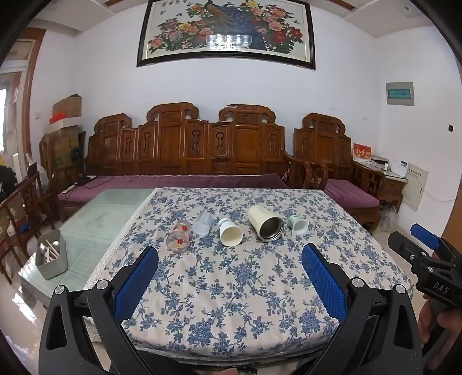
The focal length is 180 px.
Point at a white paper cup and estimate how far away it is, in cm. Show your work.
Pixel: (231, 234)
Edges: (228, 218), (233, 246)
Span in the image = sqrt((233 - 228)^2 + (246 - 218)^2) = 28 px
True span ≈ 8.7 cm
Depth = focal length * true span / span in the image = 180 * 8.7 / 28 = 55.9 cm
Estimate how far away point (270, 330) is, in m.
0.279
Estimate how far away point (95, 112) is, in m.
1.422
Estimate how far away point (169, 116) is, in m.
1.473
